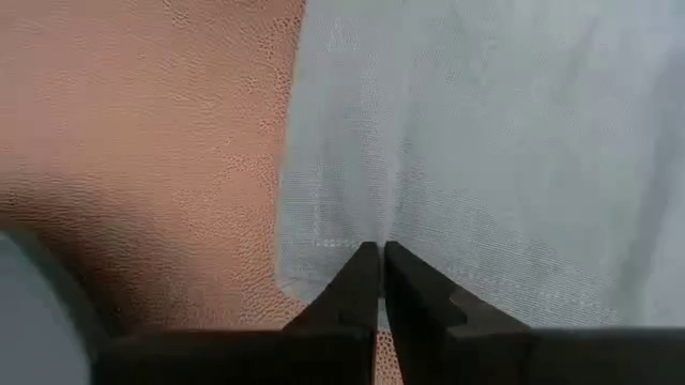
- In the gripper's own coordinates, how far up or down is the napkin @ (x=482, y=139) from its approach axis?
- 0.032 metres up.
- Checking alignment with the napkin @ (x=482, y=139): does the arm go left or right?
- Right.
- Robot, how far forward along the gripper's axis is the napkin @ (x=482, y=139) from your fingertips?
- 0.018 metres.
